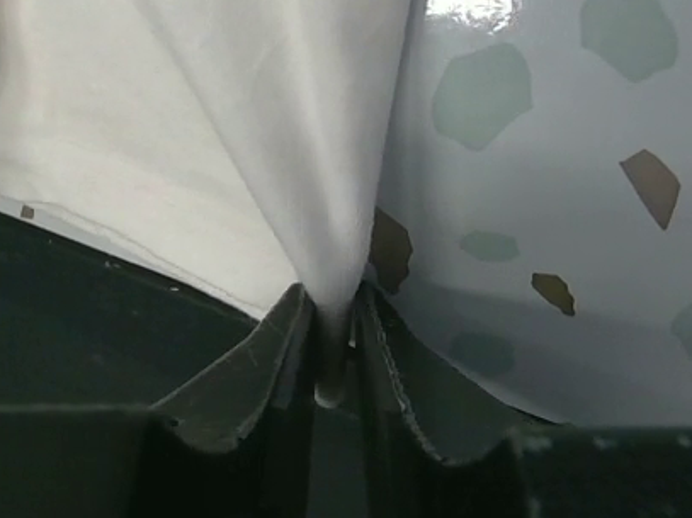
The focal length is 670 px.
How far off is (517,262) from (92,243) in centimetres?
12.7

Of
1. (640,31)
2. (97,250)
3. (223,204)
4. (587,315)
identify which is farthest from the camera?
(97,250)

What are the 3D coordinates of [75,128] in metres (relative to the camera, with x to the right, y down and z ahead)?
(-0.068, -0.033, 0.166)

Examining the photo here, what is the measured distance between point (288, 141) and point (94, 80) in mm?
59

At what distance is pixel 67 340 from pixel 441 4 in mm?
176

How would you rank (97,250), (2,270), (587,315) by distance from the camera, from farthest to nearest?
(2,270) → (97,250) → (587,315)

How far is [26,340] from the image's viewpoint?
244 mm

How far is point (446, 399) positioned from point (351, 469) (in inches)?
4.01

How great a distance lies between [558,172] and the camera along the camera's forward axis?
113 mm

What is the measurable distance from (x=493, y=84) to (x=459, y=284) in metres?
0.04

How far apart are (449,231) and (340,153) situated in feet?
0.09

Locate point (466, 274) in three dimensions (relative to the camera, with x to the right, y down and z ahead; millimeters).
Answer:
(24, 3, 134)

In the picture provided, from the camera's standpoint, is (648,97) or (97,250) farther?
(97,250)

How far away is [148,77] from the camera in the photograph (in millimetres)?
145

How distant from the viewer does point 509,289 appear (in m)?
0.13

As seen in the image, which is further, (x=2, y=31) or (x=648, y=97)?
(x=2, y=31)

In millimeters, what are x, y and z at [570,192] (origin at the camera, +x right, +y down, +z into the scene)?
(38, -11, 114)

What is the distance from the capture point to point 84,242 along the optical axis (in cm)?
19.8

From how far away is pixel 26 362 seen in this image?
0.25m

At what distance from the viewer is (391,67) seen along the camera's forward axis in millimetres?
115

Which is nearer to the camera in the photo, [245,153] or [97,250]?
[245,153]

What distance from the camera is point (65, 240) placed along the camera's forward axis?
0.20 m

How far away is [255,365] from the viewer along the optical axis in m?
0.10
